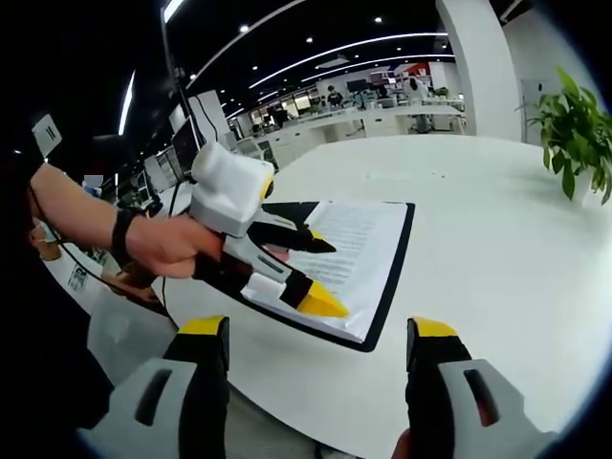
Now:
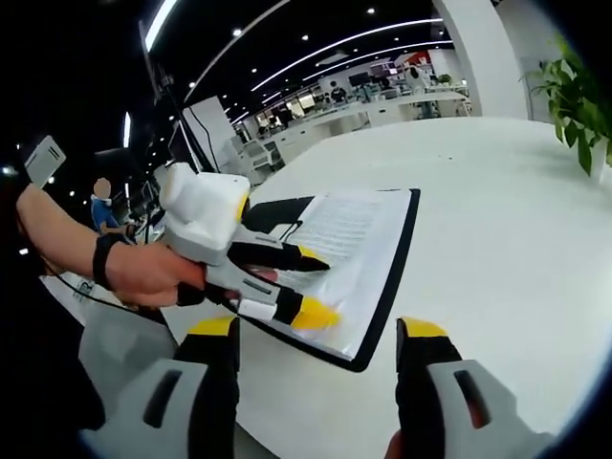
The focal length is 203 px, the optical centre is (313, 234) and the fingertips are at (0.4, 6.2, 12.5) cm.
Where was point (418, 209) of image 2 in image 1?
[413, 221]
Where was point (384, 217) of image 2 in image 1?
[383, 226]
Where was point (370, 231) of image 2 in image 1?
[371, 238]
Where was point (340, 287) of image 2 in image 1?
[346, 282]
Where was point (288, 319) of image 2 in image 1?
[295, 302]
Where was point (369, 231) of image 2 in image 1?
[370, 238]
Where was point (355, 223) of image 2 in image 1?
[357, 229]
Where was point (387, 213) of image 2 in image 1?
[386, 223]
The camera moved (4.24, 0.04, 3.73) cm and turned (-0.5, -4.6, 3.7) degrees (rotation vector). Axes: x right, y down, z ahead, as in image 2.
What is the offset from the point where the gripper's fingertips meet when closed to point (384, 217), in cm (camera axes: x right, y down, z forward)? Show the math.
Same point in image 1: (383, 226)
Lens distortion: small
Corrected for the turn = (383, 226) rotated by (0.5, 4.6, -3.7) degrees = (401, 219)
Shift in x = 401 − 384 = 17 px
Pixels from centre = 401 − 313 = 88 px
Depth = (focal length × move right − pixels from centre × move ahead) ÷ shift = (203 × 4.24 − 88 × 3.73) ÷ 17 = (860.72 − 328.24) ÷ 17 = 532.48 ÷ 17 = 31.3 cm
Right of the camera ≈ 11.5 cm
Down from the camera ≈ -2.7 cm
Offset = (right, down, depth) − fingertips = (11.5, -2.7, 31.3) − (0.4, 6.2, 12.5) = (11.1, -8.9, 18.8) cm
Between the fingers? no
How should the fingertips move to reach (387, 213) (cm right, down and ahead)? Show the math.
Same point in image 1: (386, 223)
Lens distortion: small
Corrected for the turn = (386, 223) rotated by (0.5, 4.6, -3.7) degrees = (404, 215)
Shift in x = 404 − 387 = 17 px
Pixels from centre = 404 − 313 = 91 px
Depth = (focal length × move right − pixels from centre × move ahead) ÷ shift = (203 × 4.24 − 91 × 3.73) ÷ 17 = (860.72 − 339.43) ÷ 17 = 521.29 ÷ 17 = 30.7 cm
Right of the camera ≈ 11.8 cm
Down from the camera ≈ -3.3 cm
Offset = (right, down, depth) − fingertips = (11.8, -3.3, 30.7) − (0.4, 6.2, 12.5) = (11.4, -9.5, 18.2) cm
Between the fingers? no
